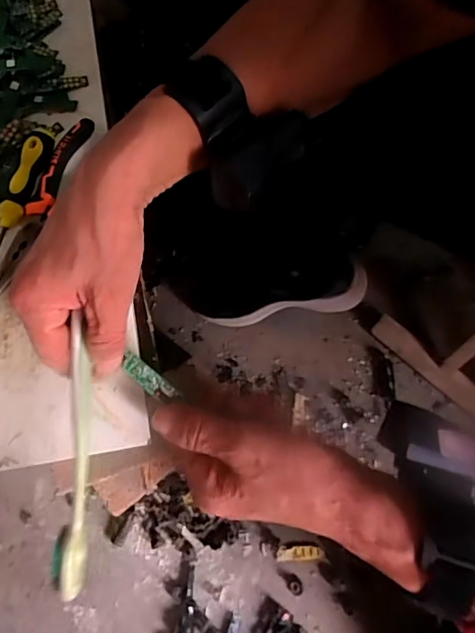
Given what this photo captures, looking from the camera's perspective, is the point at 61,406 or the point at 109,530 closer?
the point at 61,406

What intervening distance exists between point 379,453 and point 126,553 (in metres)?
0.366

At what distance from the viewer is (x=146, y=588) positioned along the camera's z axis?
0.710 meters

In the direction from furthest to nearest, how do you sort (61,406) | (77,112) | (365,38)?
(77,112) → (61,406) → (365,38)

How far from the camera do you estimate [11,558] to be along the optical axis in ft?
2.296

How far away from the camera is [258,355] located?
783 mm

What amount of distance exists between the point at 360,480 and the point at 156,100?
0.773ft

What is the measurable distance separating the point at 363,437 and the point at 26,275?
601 millimetres

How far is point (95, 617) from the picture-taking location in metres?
0.696

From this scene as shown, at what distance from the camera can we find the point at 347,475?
0.972 feet

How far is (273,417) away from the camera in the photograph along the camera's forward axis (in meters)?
0.329

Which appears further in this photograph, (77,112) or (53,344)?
(77,112)

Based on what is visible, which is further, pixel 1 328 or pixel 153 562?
pixel 153 562

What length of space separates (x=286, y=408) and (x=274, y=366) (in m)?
0.061

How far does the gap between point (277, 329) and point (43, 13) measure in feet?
1.774

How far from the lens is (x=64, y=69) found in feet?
1.279

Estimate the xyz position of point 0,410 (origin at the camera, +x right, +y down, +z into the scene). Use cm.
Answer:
(-16.0, 5.8, 32.8)

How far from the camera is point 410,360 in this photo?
777 millimetres

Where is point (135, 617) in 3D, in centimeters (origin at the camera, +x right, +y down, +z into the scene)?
(-14.0, 36.6, 70.0)

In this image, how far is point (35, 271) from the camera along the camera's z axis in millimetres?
256

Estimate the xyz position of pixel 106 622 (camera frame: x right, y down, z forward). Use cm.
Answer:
(-17.6, 37.2, 69.3)

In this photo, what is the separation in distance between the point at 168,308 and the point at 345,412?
0.976ft

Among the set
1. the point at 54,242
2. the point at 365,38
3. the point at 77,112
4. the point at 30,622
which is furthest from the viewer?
the point at 30,622
